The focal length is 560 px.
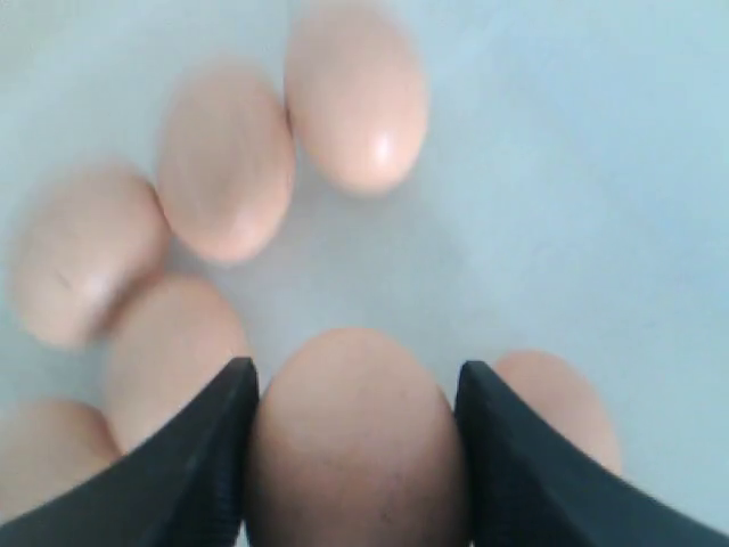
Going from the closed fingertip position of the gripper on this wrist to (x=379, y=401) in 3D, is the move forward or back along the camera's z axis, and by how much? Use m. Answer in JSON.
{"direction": "back", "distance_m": 0.025}

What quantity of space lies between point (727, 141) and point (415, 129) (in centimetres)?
11.5

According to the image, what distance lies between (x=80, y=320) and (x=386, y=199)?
0.11 m

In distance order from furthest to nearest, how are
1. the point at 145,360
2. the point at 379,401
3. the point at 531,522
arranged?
the point at 145,360
the point at 379,401
the point at 531,522

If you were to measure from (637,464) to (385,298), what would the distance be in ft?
0.32

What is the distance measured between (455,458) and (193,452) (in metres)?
0.04

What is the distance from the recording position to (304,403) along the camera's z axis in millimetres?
96

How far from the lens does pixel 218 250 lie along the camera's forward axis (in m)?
0.17

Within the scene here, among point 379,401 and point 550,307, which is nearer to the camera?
point 379,401

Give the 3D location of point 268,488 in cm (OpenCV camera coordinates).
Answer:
(-1.5, 3.9, 9.2)

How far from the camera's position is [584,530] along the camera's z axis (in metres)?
0.06

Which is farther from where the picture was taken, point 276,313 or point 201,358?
point 276,313

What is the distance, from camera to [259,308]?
20.3 centimetres

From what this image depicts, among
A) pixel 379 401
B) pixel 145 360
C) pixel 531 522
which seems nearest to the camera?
pixel 531 522

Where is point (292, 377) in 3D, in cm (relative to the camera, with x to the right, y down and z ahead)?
(-1.3, 2.3, 10.2)

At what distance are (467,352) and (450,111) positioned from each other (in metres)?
0.09

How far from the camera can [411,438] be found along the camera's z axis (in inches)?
3.67

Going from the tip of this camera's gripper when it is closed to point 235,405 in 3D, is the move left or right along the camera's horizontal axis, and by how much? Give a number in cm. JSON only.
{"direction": "left", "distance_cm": 2.2}

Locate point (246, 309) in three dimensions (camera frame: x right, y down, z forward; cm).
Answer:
(-4.2, 2.1, 20.3)

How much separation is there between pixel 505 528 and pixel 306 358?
43 mm

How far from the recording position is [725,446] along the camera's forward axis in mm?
185

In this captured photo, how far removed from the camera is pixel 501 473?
0.09m

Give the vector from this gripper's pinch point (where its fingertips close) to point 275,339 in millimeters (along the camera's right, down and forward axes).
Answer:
(-31, 0, 81)

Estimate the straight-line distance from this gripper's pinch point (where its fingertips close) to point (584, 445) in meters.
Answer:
0.07

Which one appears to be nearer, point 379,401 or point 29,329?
point 379,401

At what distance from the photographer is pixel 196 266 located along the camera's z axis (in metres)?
0.20

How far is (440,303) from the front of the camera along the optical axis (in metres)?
0.20
